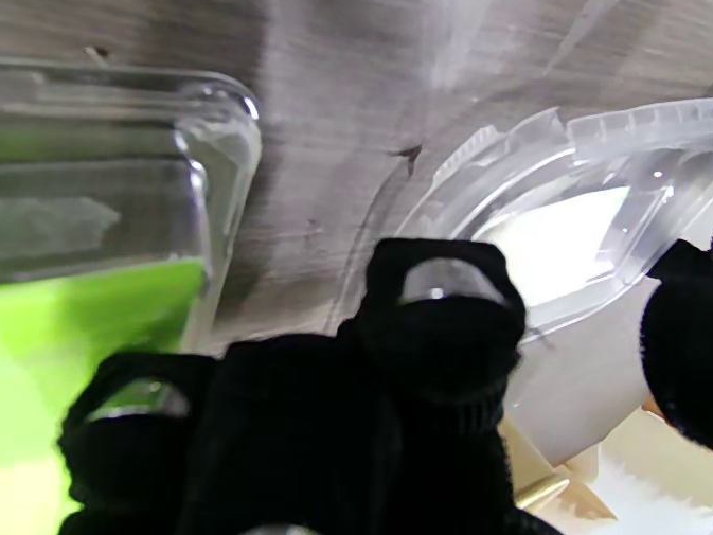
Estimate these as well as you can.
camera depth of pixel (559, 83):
140 millimeters
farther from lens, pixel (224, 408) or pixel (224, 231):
pixel (224, 231)
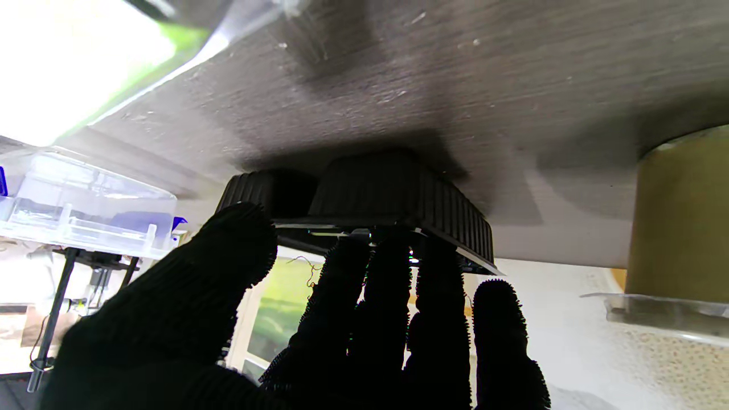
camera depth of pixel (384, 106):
100 millimeters
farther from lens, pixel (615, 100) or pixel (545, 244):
pixel (545, 244)
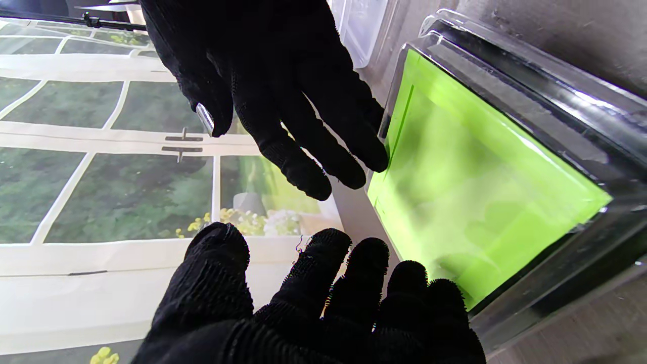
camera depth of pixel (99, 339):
272 millimeters
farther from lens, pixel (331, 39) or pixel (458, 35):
pixel (331, 39)
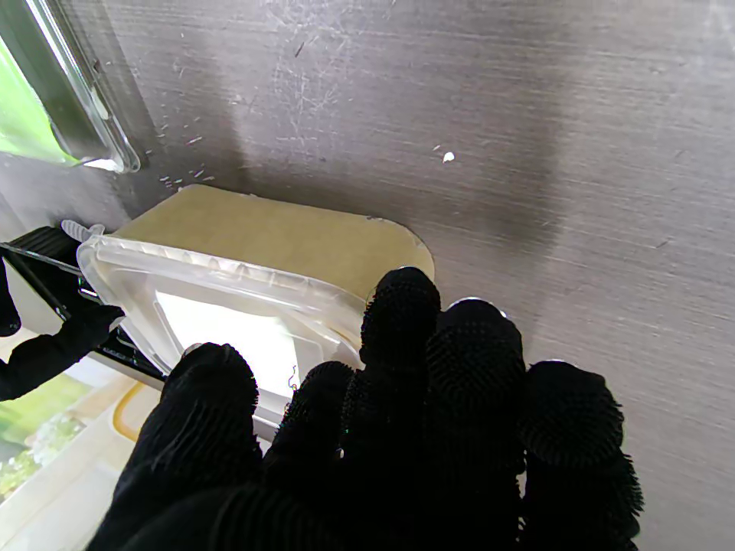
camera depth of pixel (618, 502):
88 millimeters
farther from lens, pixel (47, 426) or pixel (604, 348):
pixel (47, 426)
